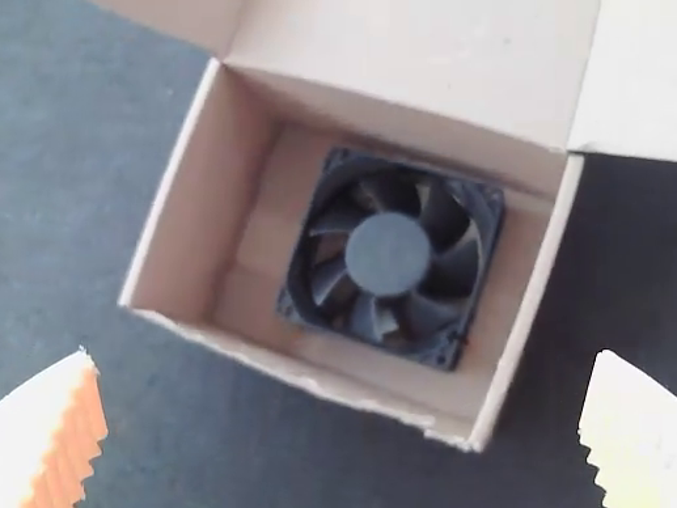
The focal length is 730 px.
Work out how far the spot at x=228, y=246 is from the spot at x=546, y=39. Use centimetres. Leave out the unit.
20.4
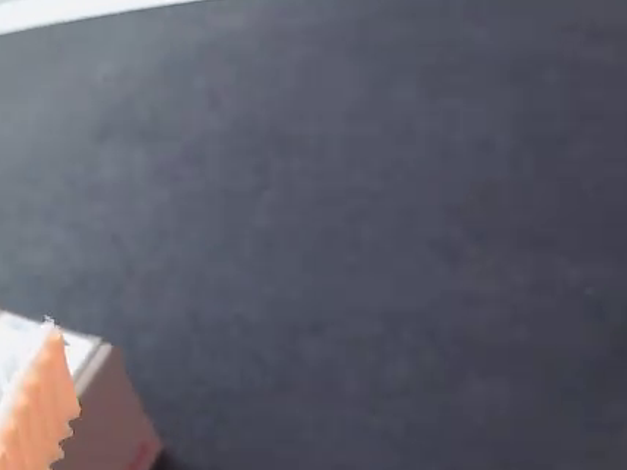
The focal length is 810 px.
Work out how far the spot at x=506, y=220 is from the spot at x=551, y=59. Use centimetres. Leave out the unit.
23.8
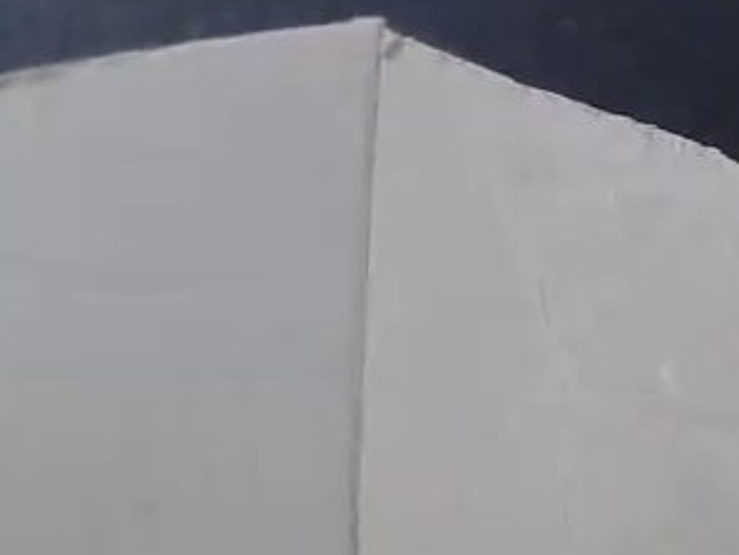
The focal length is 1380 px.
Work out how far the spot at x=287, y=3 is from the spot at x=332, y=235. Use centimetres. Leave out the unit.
18.3
